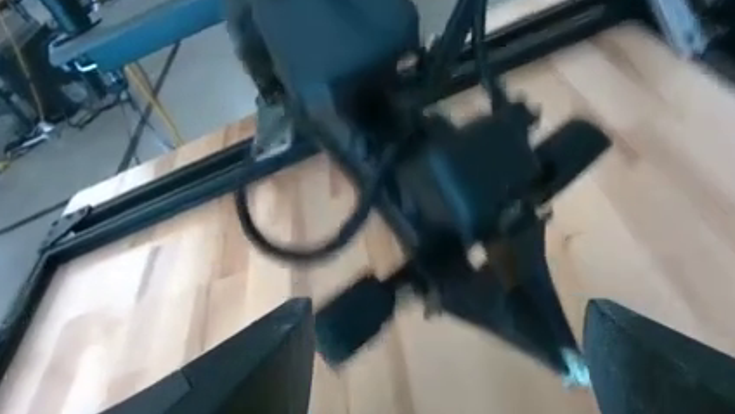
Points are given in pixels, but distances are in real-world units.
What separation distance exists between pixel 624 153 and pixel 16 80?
388.7 centimetres

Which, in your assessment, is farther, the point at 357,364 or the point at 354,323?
the point at 357,364

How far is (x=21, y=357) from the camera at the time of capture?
0.559m

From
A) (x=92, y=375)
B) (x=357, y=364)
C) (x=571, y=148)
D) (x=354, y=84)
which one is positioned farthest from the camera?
(x=92, y=375)

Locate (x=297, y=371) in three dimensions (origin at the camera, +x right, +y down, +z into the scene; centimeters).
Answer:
(-1.1, 2.7, 9.2)

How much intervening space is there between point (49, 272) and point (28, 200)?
2.870m

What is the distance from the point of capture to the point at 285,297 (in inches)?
18.60

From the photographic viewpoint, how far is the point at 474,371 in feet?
1.133

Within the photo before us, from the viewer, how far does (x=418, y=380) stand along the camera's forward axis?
358 mm

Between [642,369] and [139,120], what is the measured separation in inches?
141.19

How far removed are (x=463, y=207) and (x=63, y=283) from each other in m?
0.559

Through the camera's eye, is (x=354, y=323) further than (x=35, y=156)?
No

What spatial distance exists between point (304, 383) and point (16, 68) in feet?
13.212

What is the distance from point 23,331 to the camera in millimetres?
591

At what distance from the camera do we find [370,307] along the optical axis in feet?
0.831

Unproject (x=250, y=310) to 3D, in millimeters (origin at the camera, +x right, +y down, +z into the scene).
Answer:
(-98, 88, 477)

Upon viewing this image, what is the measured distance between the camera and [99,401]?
18.45 inches

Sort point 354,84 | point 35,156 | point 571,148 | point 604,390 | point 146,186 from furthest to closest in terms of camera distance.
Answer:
point 35,156
point 146,186
point 571,148
point 354,84
point 604,390

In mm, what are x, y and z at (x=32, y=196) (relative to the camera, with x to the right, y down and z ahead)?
(-1816, -53, 3148)

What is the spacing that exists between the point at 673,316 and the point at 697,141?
6.49 inches

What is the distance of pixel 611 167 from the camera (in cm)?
42.9

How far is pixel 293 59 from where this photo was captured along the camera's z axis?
22.3 cm
